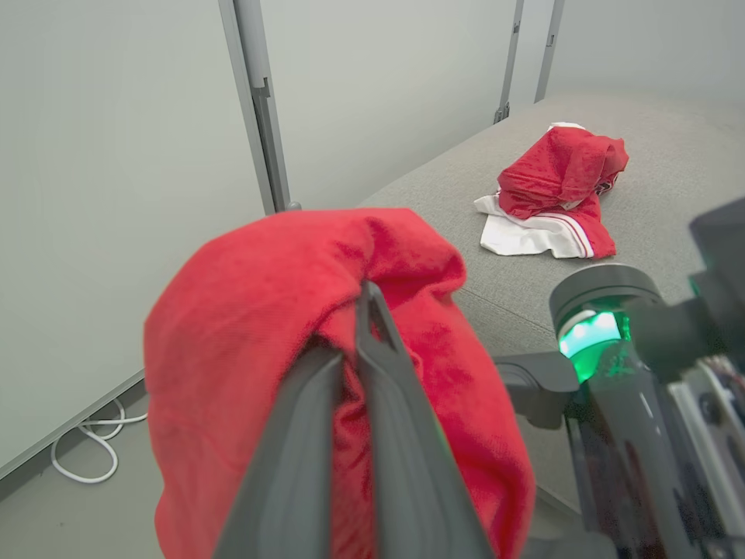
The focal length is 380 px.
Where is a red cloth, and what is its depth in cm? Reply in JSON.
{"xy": [264, 289], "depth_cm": 8.2}
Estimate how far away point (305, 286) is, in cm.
8.1
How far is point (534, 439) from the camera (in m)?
0.426
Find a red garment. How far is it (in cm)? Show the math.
Pixel: (574, 161)
Edge pixels: (546, 133), (572, 202)
Size in the image = sqrt((572 - 546)^2 + (202 - 133)^2) = 74 px
Real size: about 9.0 cm
Depth = focal length * real size / size in the image = 380 * 9.0 / 74 = 46.2 cm
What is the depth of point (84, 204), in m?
0.528
